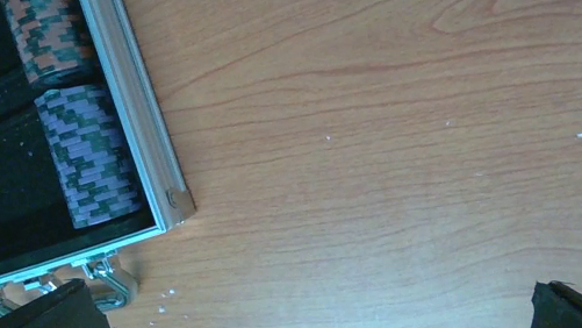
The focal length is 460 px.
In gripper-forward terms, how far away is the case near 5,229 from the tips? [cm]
Roughly 16.3 centimetres

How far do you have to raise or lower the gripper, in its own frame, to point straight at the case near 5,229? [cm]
Down 10.3 centimetres

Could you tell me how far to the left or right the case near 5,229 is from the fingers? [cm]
Left 20.0 centimetres

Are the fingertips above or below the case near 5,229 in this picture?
Below

